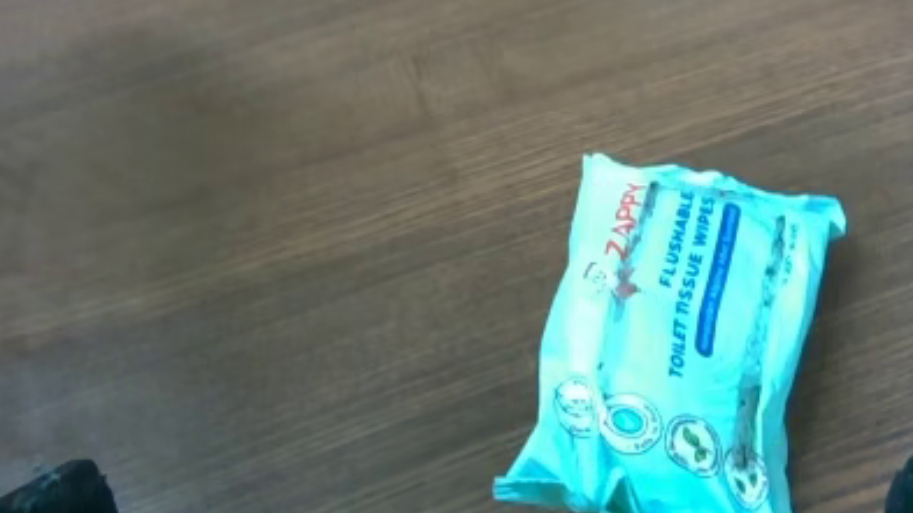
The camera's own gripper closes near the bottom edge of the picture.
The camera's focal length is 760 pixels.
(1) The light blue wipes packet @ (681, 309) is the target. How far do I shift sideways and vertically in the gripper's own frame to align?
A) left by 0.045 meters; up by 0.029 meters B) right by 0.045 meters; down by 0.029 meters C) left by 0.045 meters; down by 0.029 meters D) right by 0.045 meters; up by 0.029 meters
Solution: B
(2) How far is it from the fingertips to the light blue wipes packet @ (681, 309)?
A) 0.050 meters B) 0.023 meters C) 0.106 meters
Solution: C
